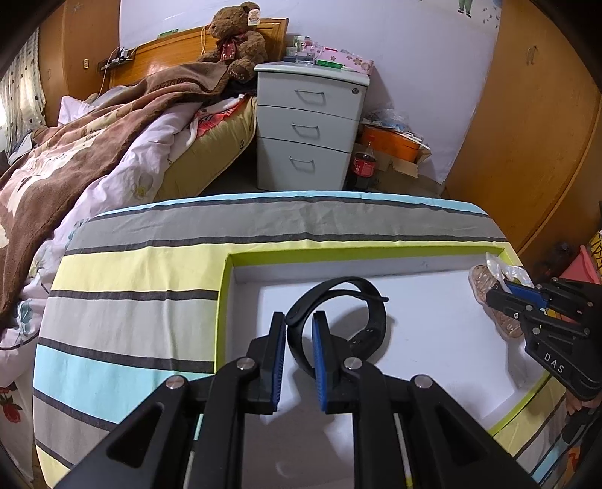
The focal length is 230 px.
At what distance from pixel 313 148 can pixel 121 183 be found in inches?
27.61

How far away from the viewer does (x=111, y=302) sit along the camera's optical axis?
13.9 centimetres

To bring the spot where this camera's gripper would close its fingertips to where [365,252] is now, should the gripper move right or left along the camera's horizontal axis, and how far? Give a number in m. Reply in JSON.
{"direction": "right", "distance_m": 0.048}

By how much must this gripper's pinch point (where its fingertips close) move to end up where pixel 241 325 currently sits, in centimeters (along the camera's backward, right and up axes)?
(-1.1, -3.6, -0.8)

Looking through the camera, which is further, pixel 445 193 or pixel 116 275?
pixel 445 193

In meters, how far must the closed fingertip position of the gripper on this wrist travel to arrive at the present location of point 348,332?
0.042

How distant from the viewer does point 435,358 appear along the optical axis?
0.138 meters

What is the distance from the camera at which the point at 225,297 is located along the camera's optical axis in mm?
128

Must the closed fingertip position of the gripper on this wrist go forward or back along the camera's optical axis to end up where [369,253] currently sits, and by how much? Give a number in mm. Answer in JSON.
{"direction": "forward", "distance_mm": 29}

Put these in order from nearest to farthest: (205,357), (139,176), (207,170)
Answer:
(205,357) → (139,176) → (207,170)

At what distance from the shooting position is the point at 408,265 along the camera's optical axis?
0.175 m

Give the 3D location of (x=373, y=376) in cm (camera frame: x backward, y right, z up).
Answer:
(-6.7, 2.5, -3.9)

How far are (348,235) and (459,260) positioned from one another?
0.114 meters

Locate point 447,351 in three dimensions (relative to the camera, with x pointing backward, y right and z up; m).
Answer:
(-0.142, 0.117, -0.072)

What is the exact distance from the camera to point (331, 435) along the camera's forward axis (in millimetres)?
105

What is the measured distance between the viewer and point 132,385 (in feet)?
0.349

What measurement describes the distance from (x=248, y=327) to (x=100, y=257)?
167mm

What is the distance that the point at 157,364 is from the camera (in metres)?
0.120

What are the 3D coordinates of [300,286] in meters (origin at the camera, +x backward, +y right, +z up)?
(-0.166, 0.002, -0.019)

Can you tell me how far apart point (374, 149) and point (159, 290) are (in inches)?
42.09

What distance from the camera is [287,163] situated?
0.910 m

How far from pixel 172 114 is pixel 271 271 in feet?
2.069

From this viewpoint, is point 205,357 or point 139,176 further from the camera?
point 139,176

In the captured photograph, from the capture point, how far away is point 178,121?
510mm

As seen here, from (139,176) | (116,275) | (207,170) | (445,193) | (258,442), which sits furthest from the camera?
(445,193)

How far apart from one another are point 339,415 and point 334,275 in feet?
0.320

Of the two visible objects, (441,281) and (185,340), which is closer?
(185,340)
